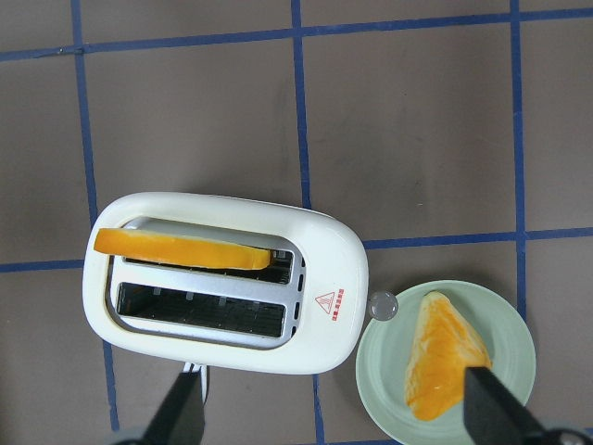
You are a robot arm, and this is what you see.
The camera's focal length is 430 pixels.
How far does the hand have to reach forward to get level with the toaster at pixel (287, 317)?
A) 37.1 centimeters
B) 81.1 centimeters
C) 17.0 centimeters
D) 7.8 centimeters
C)
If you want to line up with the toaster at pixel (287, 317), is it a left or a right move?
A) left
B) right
A)
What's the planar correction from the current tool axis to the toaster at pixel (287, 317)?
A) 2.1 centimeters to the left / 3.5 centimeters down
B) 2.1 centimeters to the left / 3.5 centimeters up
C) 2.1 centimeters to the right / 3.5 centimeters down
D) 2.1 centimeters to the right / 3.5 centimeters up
A)
